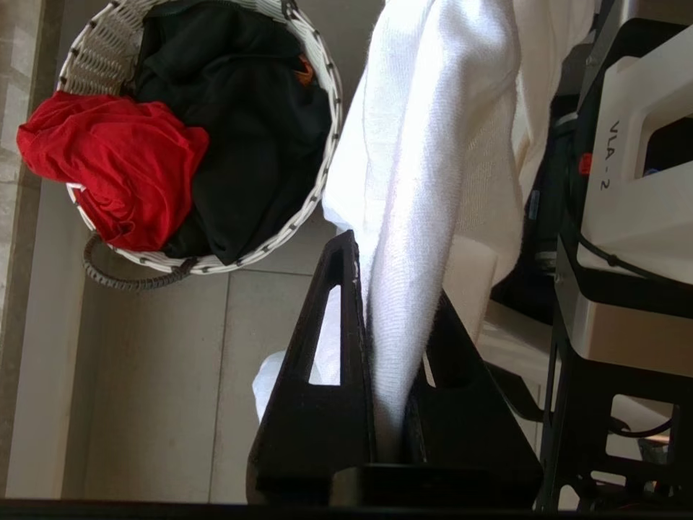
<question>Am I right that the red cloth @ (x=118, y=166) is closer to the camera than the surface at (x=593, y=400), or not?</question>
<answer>No.</answer>
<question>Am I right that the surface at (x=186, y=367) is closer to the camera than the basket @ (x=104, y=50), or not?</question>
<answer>No.</answer>
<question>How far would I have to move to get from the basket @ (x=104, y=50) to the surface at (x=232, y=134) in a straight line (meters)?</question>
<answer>0.219m.</answer>
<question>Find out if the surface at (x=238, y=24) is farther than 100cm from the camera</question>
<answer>No.</answer>
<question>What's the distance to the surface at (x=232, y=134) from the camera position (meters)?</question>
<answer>0.612m.</answer>
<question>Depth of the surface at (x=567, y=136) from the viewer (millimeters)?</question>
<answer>565mm.</answer>
